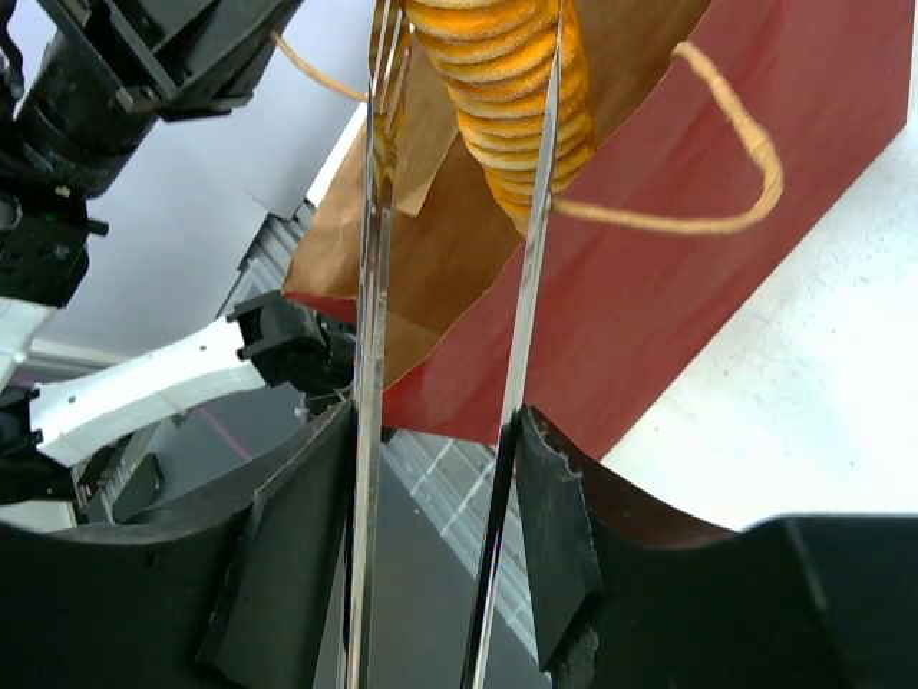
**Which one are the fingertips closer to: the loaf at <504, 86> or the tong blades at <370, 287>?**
Of the loaf at <504, 86> and the tong blades at <370, 287>, the one closer to the gripper's fingertips is the tong blades.

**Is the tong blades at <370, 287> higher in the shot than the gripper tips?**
Yes.

